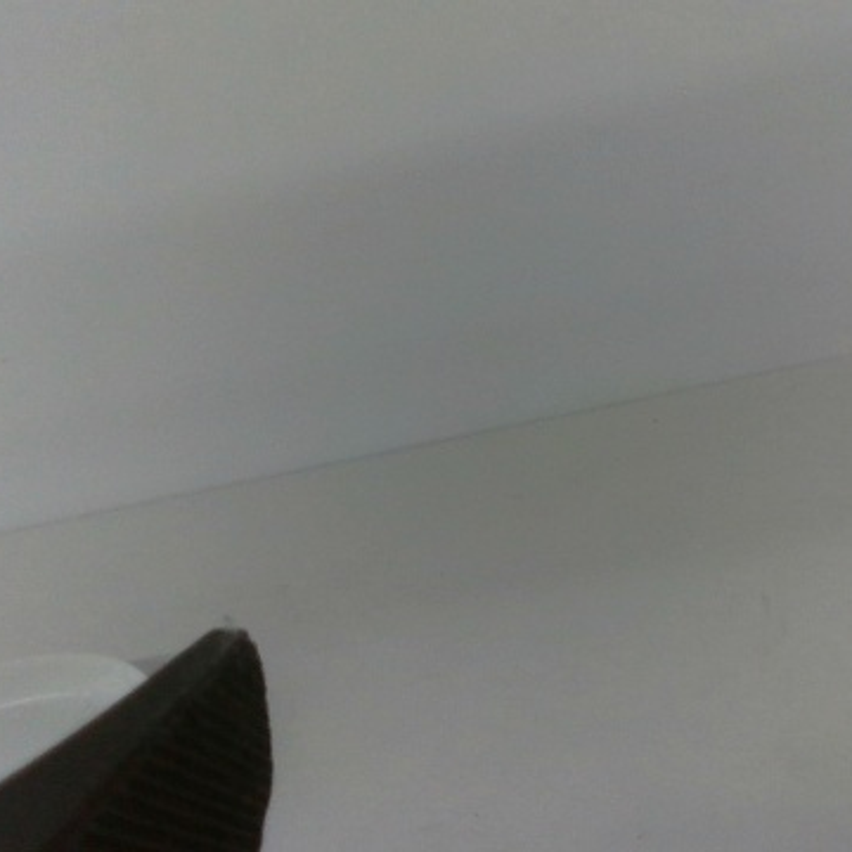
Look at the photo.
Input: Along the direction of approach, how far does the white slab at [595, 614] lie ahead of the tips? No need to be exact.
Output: 30cm.
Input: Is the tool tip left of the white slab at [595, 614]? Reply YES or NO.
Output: YES.
